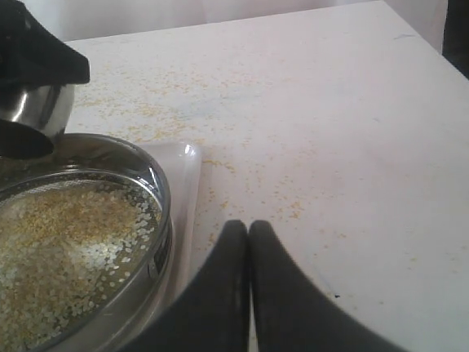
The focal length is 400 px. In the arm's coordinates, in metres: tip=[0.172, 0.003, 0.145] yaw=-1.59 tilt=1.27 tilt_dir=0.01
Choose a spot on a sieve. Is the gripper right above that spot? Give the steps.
Sieve: pixel (87, 163)
Going straight down, the gripper lands: below the picture
Gap right in the picture ≈ -0.149 m
Gap up in the picture ≈ 0.205 m
Picture right, in the arm's axes = (cos(yaw), sin(yaw)) = (cos(-1.59), sin(-1.59)) = (-0.019, -1.000)
Picture up, in the arm's axes = (-sin(yaw), cos(yaw)) = (1.000, -0.019)
Move = gap right · picture right + gap up · picture up = -0.149 · (-0.019, -1.000) + 0.205 · (1.000, -0.019) = (0.208, 0.145) m
Target = tip + move = (0.172, 0.003) + (0.208, 0.145) = (0.380, 0.148) m
Distance to move = √(0.208² + 0.145²) = 0.254 m
Lined up (within 0.02 m)? 0.254 ≥ 0.02, so no
